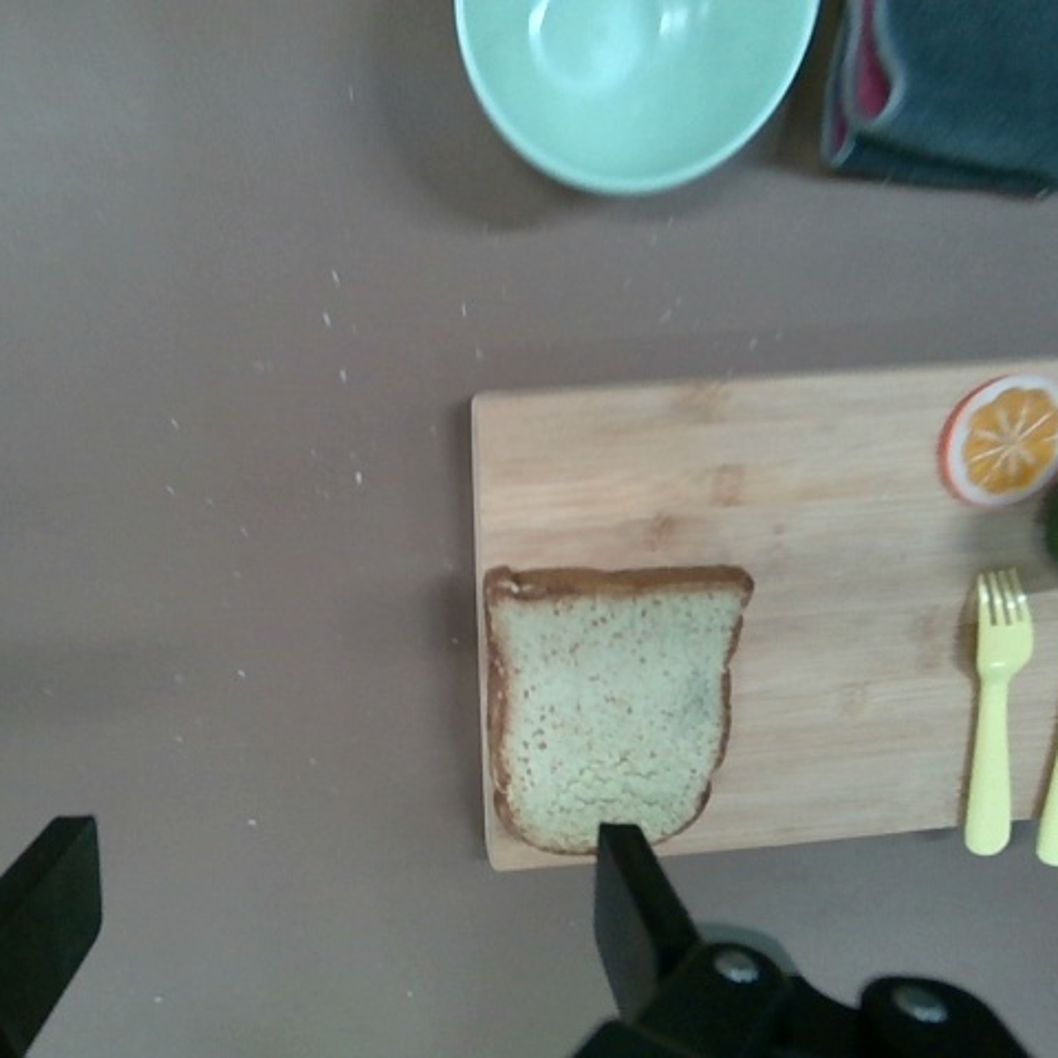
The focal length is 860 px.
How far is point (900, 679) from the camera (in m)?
0.40
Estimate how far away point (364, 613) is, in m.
0.39
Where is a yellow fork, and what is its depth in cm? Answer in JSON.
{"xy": [1006, 618], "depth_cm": 38.8}
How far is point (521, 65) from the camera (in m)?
0.31
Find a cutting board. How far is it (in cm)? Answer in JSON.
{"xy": [799, 479], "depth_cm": 36.9}
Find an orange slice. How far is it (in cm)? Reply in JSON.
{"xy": [1006, 441], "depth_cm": 36.5}
